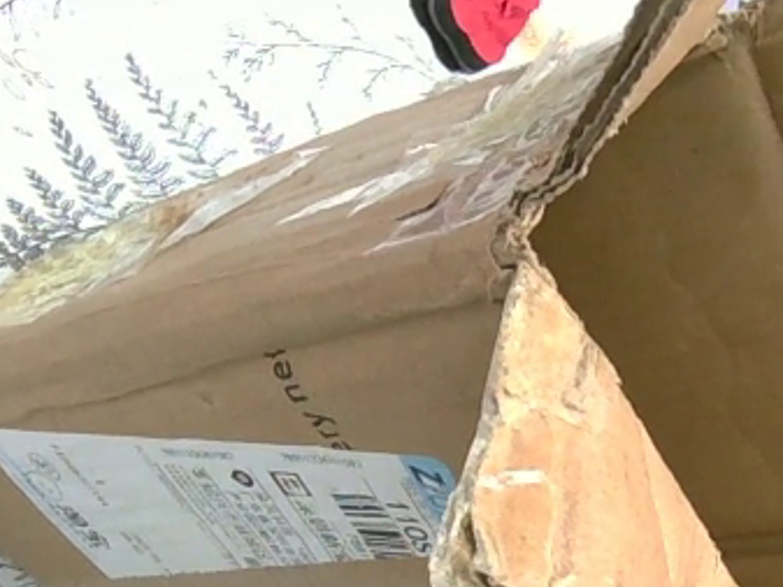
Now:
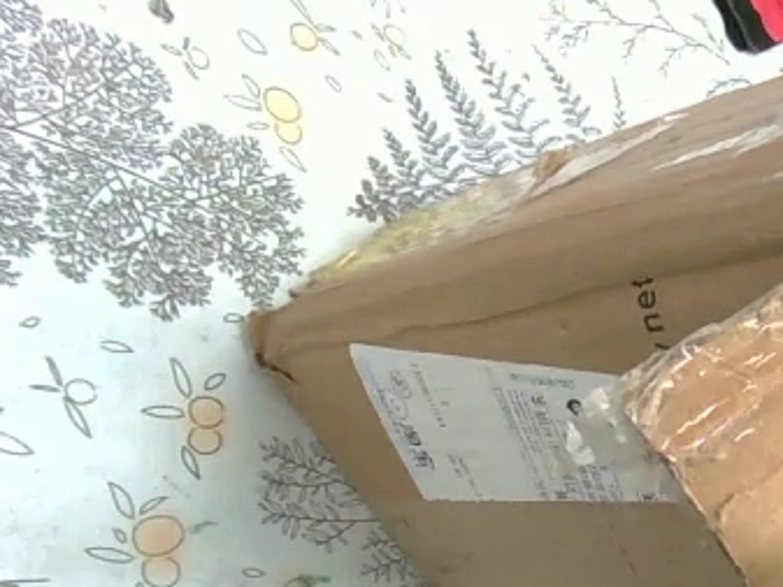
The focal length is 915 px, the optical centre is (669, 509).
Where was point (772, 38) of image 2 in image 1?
[483, 59]
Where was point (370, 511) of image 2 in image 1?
out of view
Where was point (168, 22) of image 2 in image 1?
out of view
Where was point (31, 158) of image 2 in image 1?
out of view
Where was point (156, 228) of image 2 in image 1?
out of view
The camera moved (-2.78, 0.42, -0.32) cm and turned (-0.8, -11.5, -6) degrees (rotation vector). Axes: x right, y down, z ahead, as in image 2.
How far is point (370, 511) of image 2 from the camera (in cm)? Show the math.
In image 1: out of view, so can't triangulate
Depth ≈ 29.2 cm
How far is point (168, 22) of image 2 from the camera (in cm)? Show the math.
In image 1: out of view, so can't triangulate
Depth ≈ 24.6 cm
